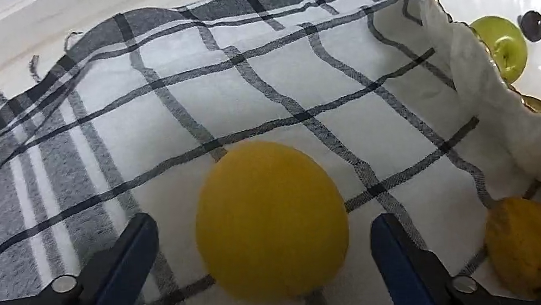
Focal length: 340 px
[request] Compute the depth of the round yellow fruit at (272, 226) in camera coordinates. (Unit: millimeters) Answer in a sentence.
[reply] The camera sees the round yellow fruit at (272, 226) at a depth of 97 mm.
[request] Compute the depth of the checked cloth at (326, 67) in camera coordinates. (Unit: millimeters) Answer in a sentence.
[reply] The camera sees the checked cloth at (326, 67) at a depth of 215 mm.
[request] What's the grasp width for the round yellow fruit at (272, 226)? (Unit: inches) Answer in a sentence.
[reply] The span of the round yellow fruit at (272, 226) from edge to edge is 2.0 in.
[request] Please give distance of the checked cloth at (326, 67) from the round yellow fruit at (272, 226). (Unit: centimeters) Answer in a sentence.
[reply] Between the checked cloth at (326, 67) and the round yellow fruit at (272, 226), the distance is 14.2 cm.
